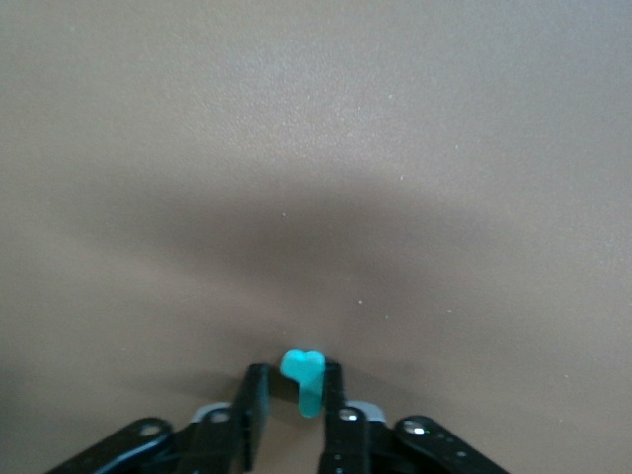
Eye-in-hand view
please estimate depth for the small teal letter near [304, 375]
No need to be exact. Its depth is about 148 mm.
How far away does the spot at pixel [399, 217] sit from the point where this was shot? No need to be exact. I'd say 144 mm.
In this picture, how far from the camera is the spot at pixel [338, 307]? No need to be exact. Maybe 150 mm.
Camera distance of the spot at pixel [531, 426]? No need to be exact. Approximately 161 mm.
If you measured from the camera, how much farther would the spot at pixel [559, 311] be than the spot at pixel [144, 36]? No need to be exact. My estimate is 20 mm.
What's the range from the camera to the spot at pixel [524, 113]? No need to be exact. About 137 mm from the camera.
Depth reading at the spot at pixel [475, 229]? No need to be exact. Maybe 145 mm.
